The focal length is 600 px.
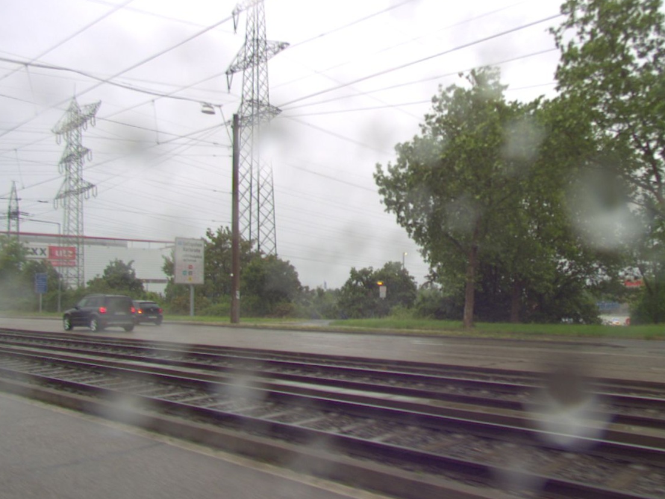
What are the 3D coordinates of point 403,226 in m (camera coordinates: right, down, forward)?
(3.47, -1.04, 28.97)

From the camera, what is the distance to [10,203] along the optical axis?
26961 mm

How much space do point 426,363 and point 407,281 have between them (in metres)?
53.2

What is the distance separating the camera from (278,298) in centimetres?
4993

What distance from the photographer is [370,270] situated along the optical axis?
219 ft

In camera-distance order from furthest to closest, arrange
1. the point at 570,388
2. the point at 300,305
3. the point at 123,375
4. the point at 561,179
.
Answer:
1. the point at 300,305
2. the point at 561,179
3. the point at 123,375
4. the point at 570,388

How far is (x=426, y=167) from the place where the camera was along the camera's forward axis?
99.6 ft

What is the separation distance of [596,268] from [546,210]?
11078mm

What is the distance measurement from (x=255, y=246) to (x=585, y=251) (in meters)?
33.1

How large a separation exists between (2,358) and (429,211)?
17.2m

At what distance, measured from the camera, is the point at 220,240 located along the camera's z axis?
196 feet

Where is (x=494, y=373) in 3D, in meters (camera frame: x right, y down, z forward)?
(2.99, 2.22, 10.75)

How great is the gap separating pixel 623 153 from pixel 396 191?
10.8 meters

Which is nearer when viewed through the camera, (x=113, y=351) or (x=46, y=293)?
(x=113, y=351)

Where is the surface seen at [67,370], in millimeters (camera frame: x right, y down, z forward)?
(-6007, 2709, 14114)

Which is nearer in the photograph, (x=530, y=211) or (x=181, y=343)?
(x=181, y=343)

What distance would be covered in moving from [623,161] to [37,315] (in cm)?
5943

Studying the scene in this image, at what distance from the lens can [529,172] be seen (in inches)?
933

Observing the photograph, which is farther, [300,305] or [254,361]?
[300,305]

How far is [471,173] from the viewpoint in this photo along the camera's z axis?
28.4m

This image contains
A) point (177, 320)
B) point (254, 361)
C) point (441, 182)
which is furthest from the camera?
point (177, 320)

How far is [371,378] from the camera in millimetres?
11648

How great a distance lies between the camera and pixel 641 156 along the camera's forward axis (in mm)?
25303
